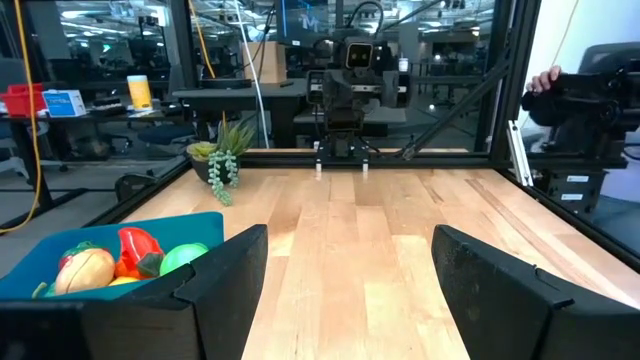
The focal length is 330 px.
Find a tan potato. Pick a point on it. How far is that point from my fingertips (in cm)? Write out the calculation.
Where the fingertips would meet: at (353, 240), depth ≈ 11.0 cm
Tan potato: at (85, 274), depth ≈ 29.2 cm
Ahead = object depth - fingertip depth = 29.2 - 11.0 = 18.2 cm
Right of the fingertips ≈ -22.7 cm
Down from the fingertips ≈ 6.4 cm
Total distance = √(ahead² + right² + down²) = √(18.2² + (-22.7)² + 6.4²) = 29.8 cm
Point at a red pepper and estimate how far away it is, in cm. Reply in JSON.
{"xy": [141, 250], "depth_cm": 33.3}
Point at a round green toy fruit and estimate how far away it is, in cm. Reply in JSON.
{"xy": [187, 251], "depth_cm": 29.4}
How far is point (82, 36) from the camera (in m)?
3.185
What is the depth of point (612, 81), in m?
0.673
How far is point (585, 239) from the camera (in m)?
0.447
